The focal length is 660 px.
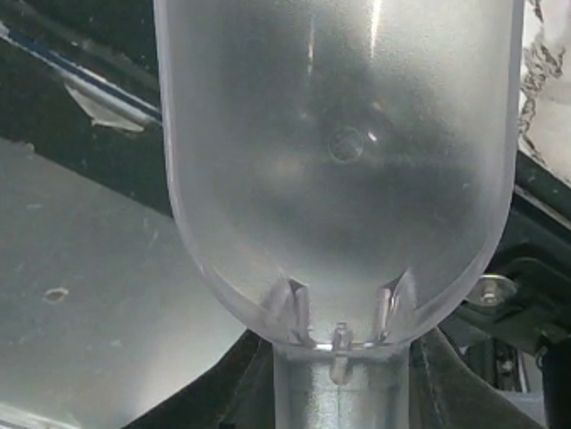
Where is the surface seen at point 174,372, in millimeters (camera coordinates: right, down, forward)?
(-82, 119, 511)

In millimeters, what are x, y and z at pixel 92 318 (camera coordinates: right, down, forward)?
(-126, 69, 457)

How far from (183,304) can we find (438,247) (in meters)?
0.326

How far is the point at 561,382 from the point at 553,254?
7.4 cm

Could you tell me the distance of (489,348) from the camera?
1.305 ft

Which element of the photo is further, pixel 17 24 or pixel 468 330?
pixel 468 330

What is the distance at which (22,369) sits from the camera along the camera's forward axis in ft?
1.808

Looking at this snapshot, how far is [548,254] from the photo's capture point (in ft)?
1.054

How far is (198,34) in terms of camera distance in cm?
11.1

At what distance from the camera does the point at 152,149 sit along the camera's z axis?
12.02 inches

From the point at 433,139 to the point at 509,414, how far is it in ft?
0.157

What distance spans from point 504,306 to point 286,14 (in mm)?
293

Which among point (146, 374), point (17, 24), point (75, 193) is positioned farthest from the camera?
point (146, 374)

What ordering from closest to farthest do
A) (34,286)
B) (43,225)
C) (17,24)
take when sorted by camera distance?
1. (17,24)
2. (43,225)
3. (34,286)

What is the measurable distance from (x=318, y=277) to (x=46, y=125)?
22.9cm

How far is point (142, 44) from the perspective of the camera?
26.4 cm

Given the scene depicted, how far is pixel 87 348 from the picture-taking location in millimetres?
501

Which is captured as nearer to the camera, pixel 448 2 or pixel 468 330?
pixel 448 2

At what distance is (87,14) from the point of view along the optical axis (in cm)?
25.8

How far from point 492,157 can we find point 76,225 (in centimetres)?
29.6

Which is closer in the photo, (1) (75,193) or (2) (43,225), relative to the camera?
(1) (75,193)

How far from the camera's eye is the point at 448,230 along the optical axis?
0.363ft

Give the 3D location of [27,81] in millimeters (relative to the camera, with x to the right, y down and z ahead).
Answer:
(-104, -54, 288)
